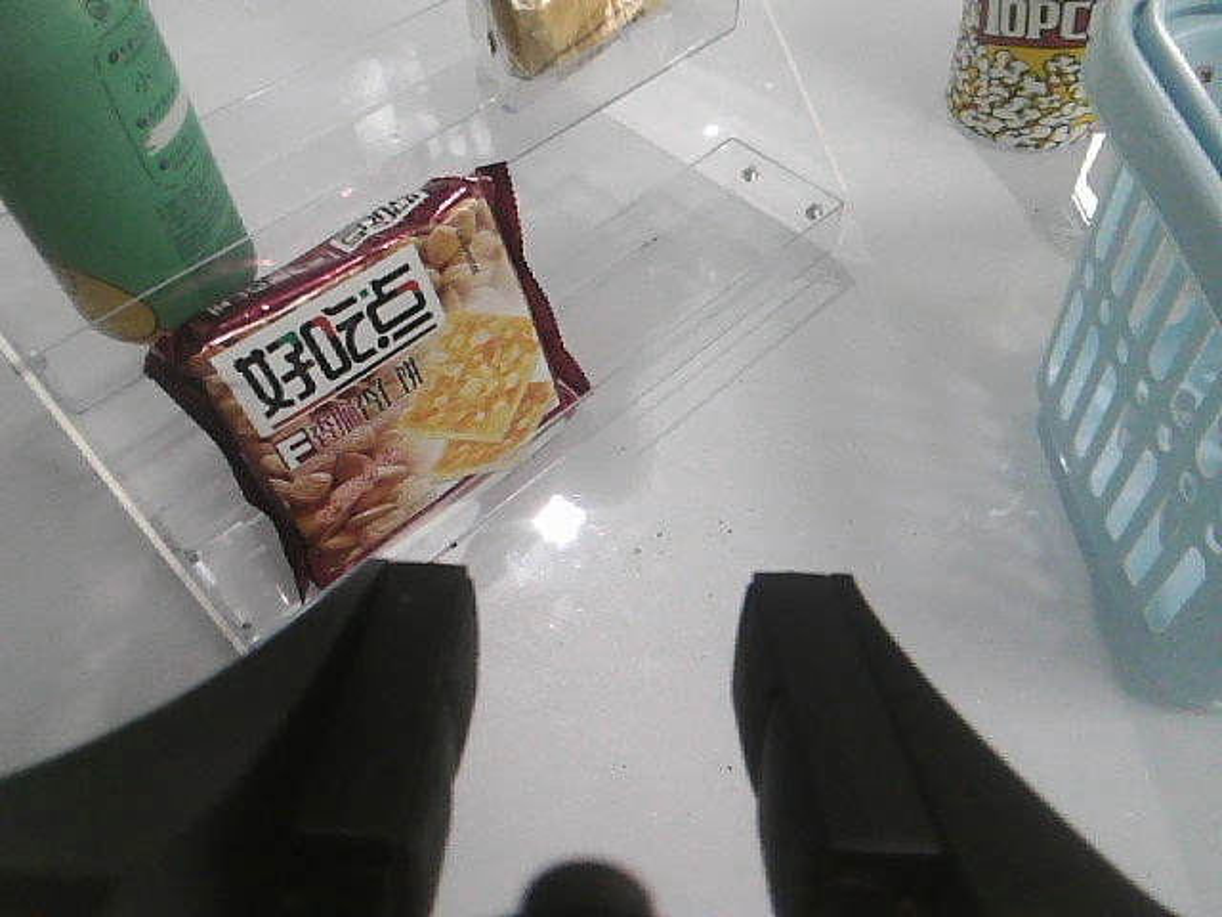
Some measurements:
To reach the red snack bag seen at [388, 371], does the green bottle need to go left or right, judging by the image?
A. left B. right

B. right

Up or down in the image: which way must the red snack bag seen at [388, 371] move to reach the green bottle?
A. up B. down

A. up

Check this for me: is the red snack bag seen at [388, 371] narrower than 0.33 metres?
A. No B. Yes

B. Yes

